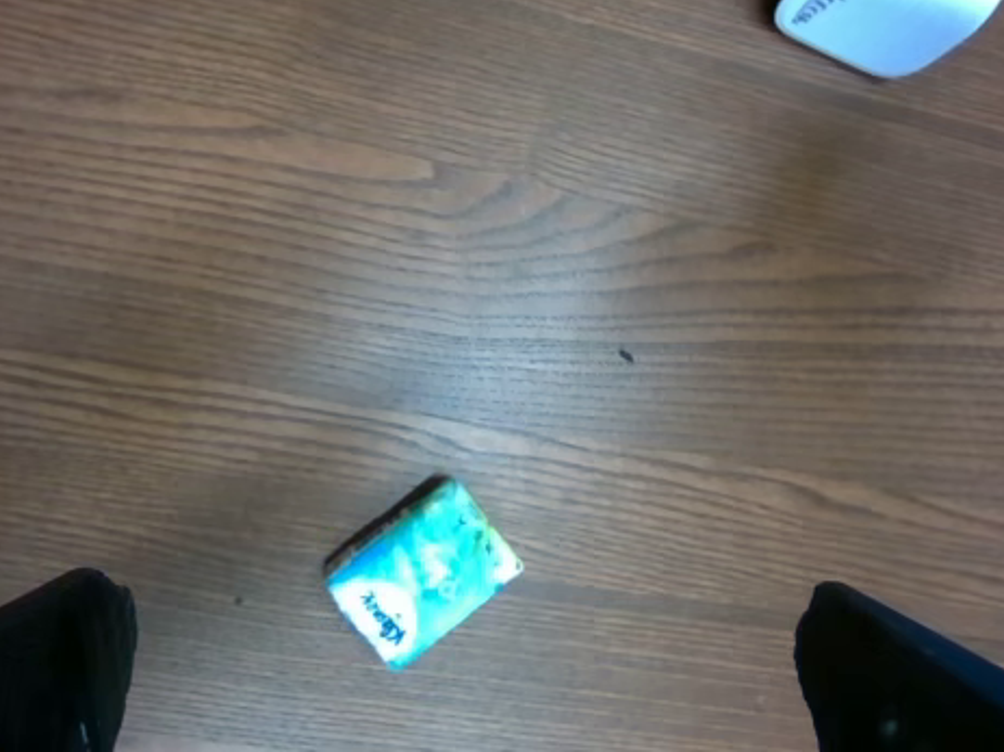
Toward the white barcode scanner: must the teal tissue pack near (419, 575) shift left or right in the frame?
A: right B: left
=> A
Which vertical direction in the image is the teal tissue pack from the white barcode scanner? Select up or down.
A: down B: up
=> A
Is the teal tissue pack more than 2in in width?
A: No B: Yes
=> B
